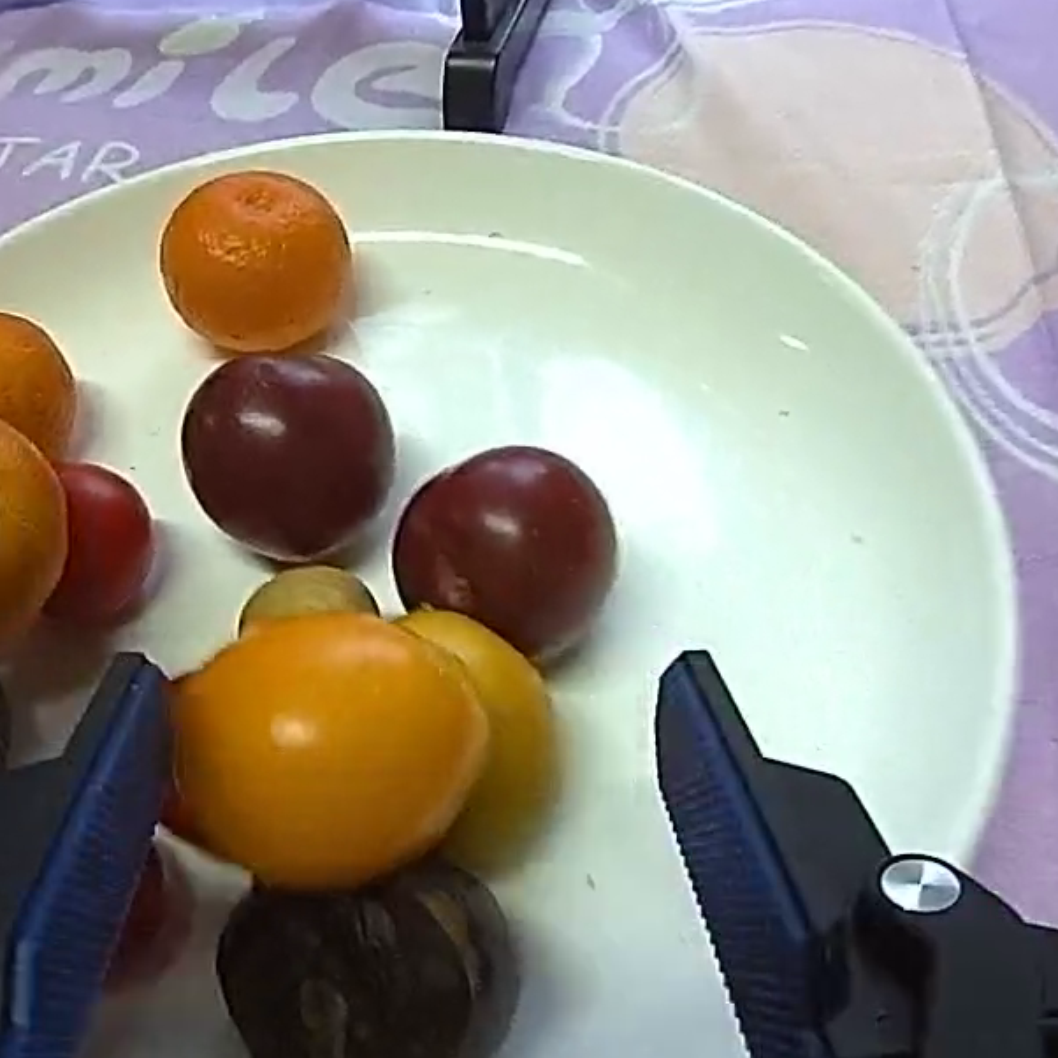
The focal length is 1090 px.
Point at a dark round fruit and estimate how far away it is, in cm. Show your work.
Pixel: (289, 436)
Edge pixels: (183, 458), (392, 458)
Span in the image = 392 − 183 = 209 px
True span ≈ 4.0 cm
Distance from the camera = focal length × true span / span in the image = 1090 × 4.0 / 209 = 20.9 cm
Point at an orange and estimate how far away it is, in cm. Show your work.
Pixel: (250, 255)
Edge pixels: (160, 261), (350, 261)
Span in the image = 350 − 160 = 190 px
True span ≈ 4.6 cm
Distance from the camera = focal length × true span / span in the image = 1090 × 4.6 / 190 = 26.4 cm
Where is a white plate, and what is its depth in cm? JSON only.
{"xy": [786, 468], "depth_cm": 21.9}
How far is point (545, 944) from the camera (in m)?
0.157
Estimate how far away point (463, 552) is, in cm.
17.6
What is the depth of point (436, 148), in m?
0.279
